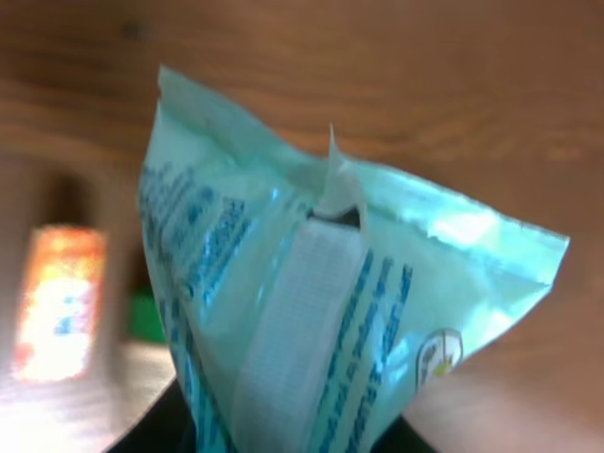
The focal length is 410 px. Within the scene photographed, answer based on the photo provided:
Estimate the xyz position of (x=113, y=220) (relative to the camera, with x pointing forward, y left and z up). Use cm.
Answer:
(24.8, 11.9, 0.4)

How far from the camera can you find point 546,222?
53.0cm

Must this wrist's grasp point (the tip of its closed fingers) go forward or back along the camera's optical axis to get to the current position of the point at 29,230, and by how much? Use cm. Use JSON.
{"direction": "forward", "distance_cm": 12.7}

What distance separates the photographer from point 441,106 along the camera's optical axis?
0.415m

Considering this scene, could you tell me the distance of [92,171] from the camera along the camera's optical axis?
0.788 feet

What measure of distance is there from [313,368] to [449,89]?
41.4cm

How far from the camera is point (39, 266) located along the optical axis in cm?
18.3

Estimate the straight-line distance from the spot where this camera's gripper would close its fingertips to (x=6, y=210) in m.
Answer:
0.203

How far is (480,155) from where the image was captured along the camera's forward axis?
1.484 ft

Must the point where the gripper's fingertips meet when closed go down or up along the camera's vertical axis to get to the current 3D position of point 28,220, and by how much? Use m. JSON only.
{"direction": "up", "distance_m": 0.037}

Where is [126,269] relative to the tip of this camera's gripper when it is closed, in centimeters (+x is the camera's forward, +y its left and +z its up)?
(15.9, 10.3, 0.6)

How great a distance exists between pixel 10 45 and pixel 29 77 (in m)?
0.019

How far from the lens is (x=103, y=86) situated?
0.242 metres

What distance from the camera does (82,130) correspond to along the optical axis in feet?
0.775

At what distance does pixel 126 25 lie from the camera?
24.9 cm

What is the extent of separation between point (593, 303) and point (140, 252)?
625 mm

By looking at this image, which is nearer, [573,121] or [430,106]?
[430,106]

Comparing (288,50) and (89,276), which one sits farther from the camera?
(288,50)

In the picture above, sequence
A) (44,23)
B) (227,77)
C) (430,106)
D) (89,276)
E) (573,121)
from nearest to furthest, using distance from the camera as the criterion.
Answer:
(89,276)
(44,23)
(227,77)
(430,106)
(573,121)

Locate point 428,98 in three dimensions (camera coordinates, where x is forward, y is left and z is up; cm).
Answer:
(40.5, -12.0, 12.3)

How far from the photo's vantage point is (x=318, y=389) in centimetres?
6.7

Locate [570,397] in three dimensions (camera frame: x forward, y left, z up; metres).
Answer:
(0.581, -0.360, -0.230)

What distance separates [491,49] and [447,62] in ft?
0.251

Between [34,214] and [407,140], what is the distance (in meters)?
0.311

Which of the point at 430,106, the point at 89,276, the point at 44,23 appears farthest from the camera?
the point at 430,106

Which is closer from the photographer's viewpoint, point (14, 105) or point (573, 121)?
point (14, 105)

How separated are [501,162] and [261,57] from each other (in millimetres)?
309
